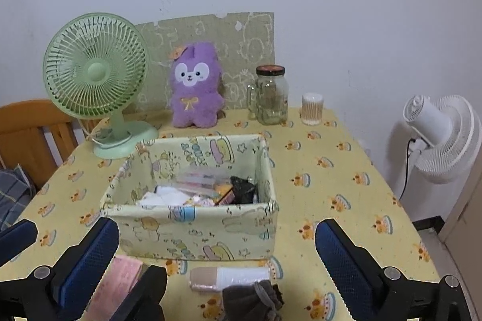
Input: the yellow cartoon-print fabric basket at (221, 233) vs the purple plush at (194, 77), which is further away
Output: purple plush
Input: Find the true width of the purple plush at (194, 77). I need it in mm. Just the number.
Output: 123
